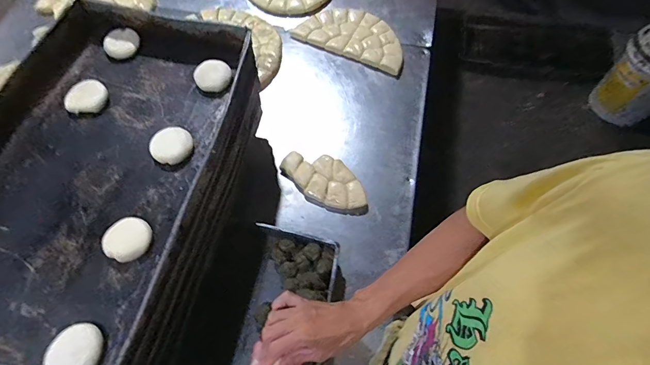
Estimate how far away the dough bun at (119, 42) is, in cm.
70.8
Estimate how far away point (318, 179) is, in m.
0.802
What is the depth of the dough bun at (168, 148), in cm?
60.5
